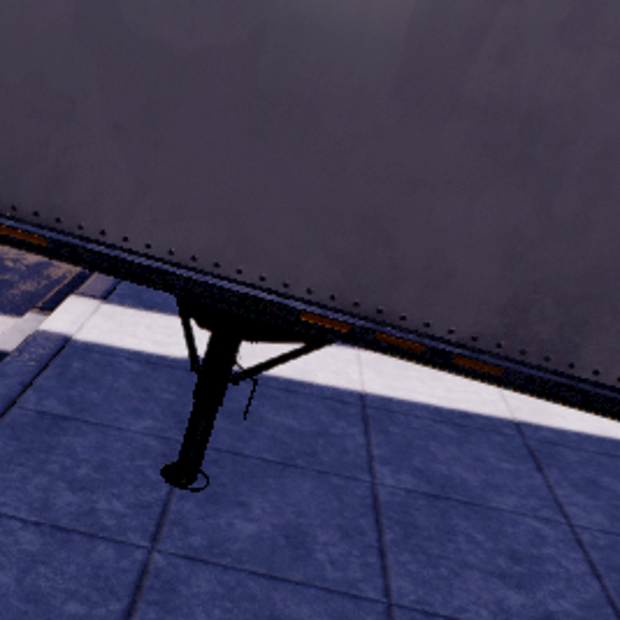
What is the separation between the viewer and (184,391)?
567cm

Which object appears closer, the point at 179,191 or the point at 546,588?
the point at 179,191

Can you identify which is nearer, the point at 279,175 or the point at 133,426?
the point at 279,175

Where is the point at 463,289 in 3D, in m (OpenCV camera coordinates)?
(0.69, -0.06, 3.88)

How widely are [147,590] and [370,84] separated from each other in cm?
252

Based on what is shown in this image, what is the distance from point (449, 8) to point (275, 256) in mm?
1225

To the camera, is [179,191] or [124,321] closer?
[179,191]

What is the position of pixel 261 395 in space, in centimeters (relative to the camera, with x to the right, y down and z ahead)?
(-40, 70, 590)

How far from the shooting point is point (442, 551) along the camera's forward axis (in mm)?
4364

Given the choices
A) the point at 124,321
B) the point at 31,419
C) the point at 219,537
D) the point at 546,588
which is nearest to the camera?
the point at 219,537

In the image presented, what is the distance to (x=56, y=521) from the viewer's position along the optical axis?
12.2ft

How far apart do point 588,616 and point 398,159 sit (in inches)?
101

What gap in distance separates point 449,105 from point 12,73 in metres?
1.99

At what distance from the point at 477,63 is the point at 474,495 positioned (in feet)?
8.98

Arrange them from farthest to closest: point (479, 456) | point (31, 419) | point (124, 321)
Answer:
point (124, 321)
point (479, 456)
point (31, 419)

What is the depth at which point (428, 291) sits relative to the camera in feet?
12.8

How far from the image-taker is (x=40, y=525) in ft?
11.9

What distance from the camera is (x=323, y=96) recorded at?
3633 millimetres

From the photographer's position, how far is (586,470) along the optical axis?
5.91 metres

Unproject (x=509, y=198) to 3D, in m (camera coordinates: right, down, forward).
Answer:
(0.85, -0.45, 3.77)

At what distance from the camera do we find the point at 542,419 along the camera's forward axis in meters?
6.71

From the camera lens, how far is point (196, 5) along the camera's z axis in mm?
3520

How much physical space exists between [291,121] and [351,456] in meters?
2.48
